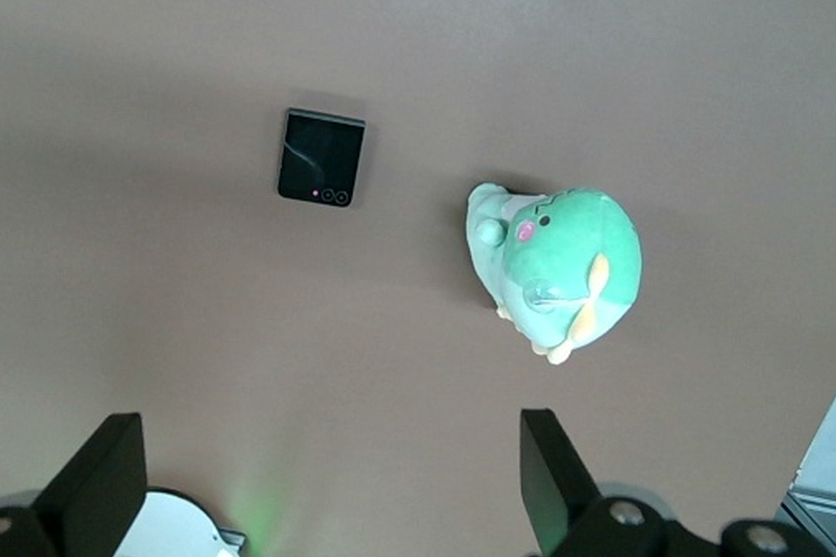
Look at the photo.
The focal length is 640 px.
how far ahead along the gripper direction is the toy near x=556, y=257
28.9 cm
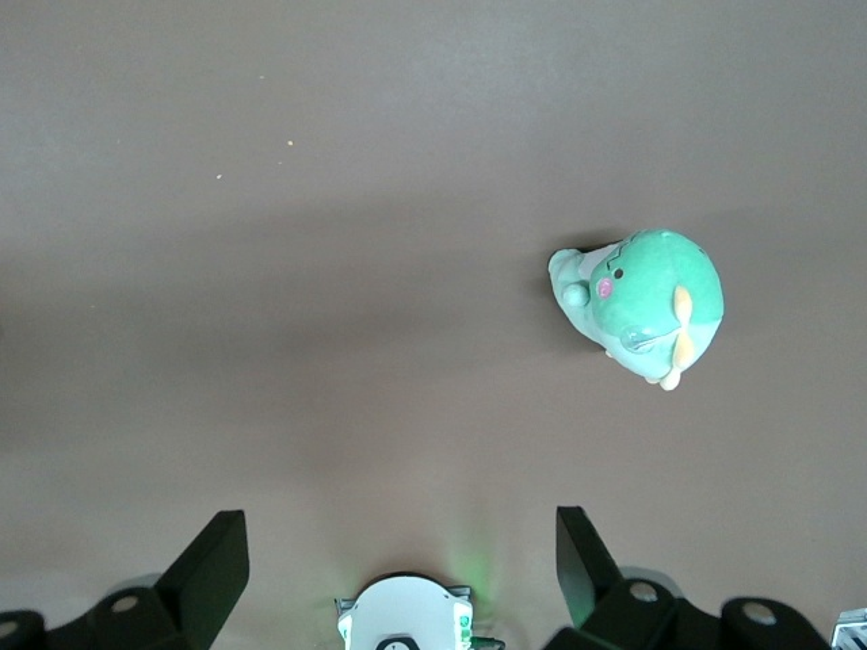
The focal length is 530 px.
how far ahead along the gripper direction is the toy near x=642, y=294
24.7 cm
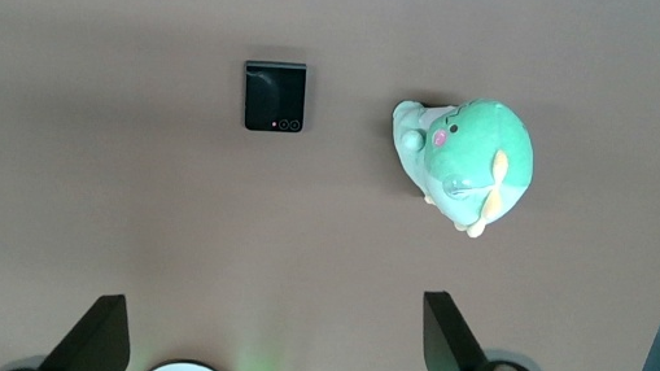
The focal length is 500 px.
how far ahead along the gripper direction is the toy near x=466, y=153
29.6 cm
